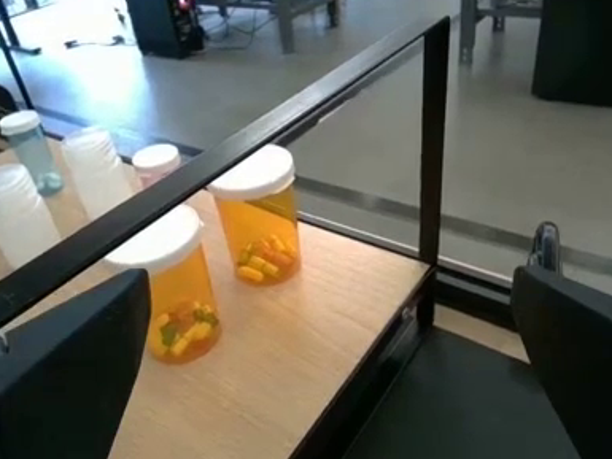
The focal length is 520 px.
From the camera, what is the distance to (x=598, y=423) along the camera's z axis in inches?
3.30

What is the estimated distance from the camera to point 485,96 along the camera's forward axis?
2643mm

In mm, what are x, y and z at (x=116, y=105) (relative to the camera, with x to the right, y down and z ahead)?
(-1116, -731, 2981)

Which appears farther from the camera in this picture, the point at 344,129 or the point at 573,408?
the point at 344,129

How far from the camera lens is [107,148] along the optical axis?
1.093ft

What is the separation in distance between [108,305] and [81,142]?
10.75 inches

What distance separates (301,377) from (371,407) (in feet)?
0.172

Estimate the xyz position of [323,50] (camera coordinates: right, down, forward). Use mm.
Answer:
(113, -1169, 3315)

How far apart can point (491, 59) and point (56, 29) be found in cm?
328.1

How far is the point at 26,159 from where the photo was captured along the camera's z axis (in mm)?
394

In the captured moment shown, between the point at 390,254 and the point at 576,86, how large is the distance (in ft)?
8.585

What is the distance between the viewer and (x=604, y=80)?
7.897ft

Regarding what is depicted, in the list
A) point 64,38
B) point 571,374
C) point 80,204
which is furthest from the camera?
point 64,38

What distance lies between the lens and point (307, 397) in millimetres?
228

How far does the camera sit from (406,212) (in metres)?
1.878

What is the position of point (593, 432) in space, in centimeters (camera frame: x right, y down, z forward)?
(4.7, 3.3, 8.5)

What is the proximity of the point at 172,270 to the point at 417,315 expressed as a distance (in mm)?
147

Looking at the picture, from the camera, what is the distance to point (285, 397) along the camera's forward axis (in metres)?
0.230

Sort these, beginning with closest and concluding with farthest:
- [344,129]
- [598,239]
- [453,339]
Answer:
[453,339]
[598,239]
[344,129]

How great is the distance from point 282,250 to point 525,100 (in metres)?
2.612

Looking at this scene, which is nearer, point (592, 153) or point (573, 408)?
point (573, 408)

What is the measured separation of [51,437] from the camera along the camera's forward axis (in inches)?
2.80

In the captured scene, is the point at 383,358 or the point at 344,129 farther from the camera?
the point at 344,129
